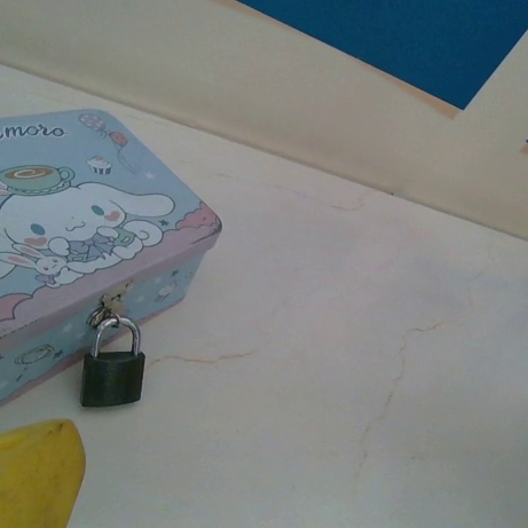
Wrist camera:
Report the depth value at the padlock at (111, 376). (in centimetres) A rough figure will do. 25 cm.
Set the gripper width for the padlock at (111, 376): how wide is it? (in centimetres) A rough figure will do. 3 cm.
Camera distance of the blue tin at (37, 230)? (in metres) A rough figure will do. 0.22 m.
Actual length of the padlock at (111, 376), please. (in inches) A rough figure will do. 2 in.
